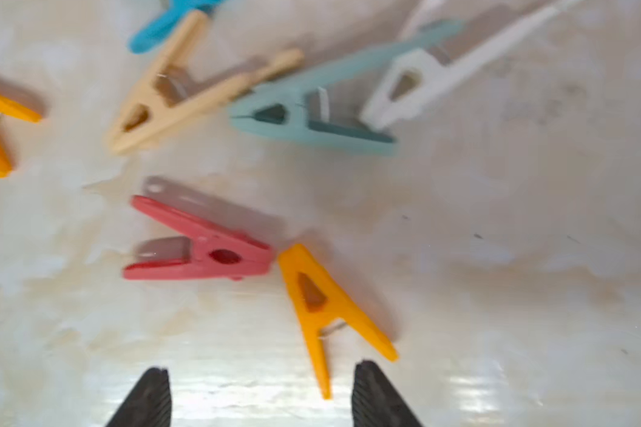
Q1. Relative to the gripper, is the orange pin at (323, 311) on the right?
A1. yes

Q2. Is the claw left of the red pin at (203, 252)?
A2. no

